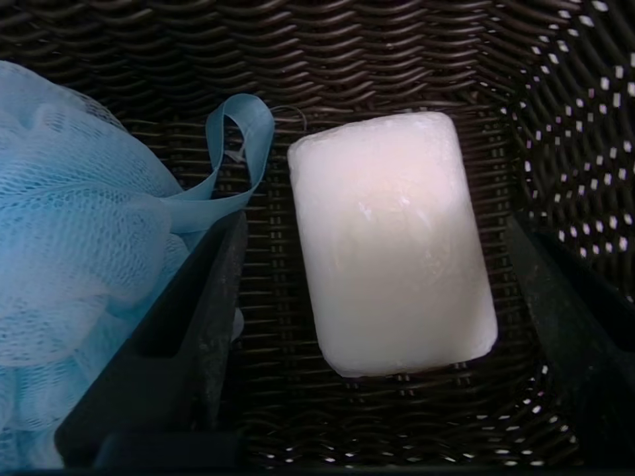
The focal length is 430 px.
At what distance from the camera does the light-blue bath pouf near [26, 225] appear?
9.0 cm

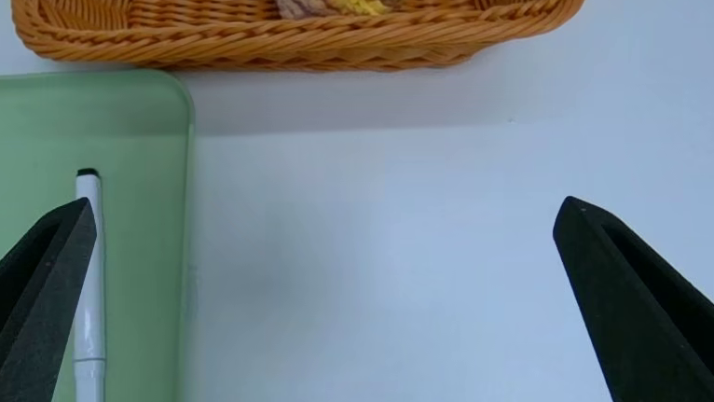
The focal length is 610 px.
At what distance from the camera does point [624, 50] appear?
40.6 cm

